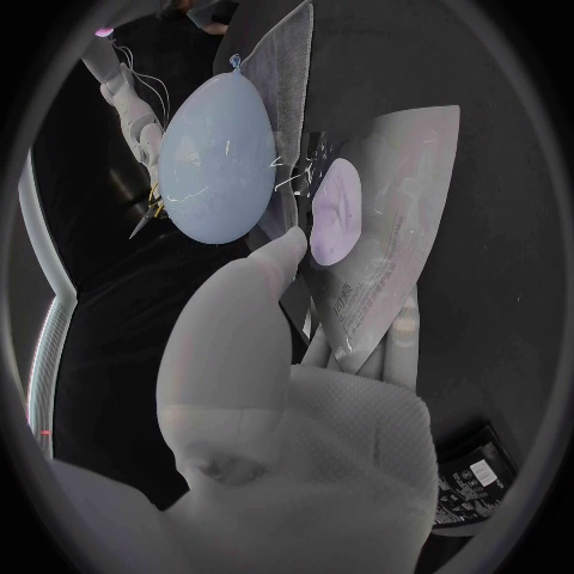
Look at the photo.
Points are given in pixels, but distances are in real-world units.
[request] distance the spot at <287, 172> and the spot at <270, 121>
[reply] 7.2 centimetres.
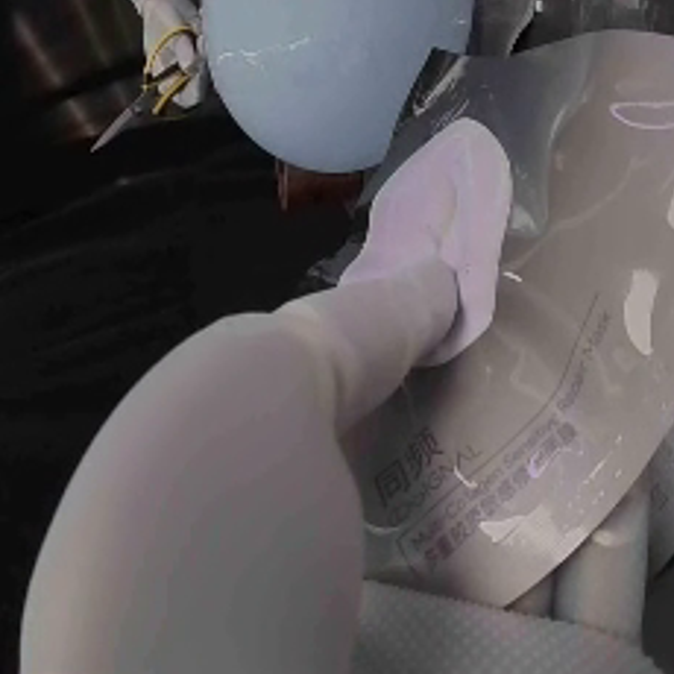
[request] distance the spot at <27, 370> and the spot at <382, 115>
[reply] 108.9 centimetres.
